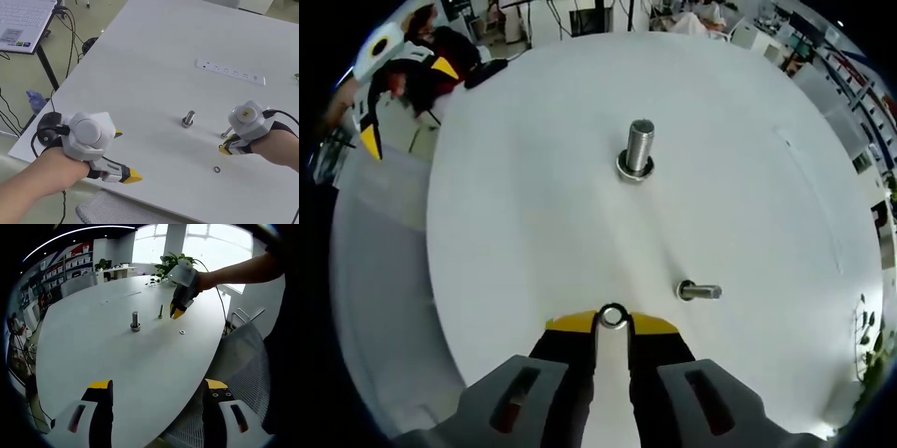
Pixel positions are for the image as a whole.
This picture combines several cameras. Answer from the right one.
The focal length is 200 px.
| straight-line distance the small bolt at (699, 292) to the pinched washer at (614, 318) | 6.1 cm |
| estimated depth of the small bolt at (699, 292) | 11.9 cm |
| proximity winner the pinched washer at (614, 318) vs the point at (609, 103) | the pinched washer at (614, 318) |
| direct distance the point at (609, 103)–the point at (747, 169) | 20.2 cm |
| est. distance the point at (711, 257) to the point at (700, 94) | 26.4 cm |
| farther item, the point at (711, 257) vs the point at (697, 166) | the point at (697, 166) |
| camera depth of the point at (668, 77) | 25.4 cm |
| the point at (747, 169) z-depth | 19.7 cm |
